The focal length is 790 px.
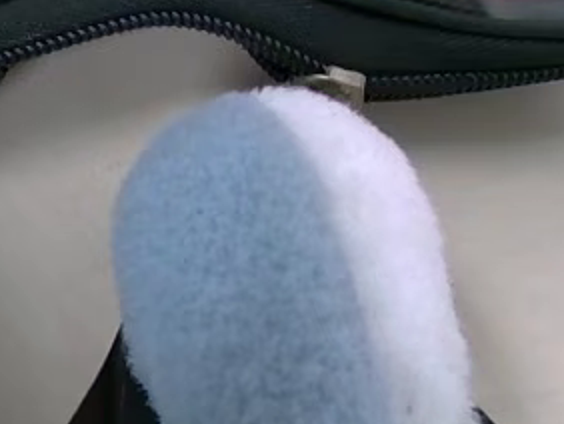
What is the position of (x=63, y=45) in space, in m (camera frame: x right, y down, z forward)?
(-0.035, -0.027, 0.125)

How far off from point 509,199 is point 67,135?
7.3 centimetres

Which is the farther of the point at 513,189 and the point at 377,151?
the point at 513,189

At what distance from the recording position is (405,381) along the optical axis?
6.3 centimetres

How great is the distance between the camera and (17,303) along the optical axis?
12.6 cm

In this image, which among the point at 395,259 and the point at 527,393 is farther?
the point at 527,393

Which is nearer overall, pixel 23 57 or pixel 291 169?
pixel 291 169

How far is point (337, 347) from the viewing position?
0.202 feet

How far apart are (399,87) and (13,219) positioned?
66mm

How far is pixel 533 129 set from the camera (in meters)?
0.134

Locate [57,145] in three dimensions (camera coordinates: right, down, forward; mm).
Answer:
(-37, -11, 127)

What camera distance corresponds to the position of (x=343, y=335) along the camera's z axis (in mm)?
62

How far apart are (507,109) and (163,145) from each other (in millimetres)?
75

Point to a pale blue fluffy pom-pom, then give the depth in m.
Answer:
(303, 405), 0.060 m

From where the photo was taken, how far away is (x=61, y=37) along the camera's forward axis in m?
0.123

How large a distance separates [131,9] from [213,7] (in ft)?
0.042

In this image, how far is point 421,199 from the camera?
77 millimetres

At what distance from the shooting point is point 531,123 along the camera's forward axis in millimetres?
134
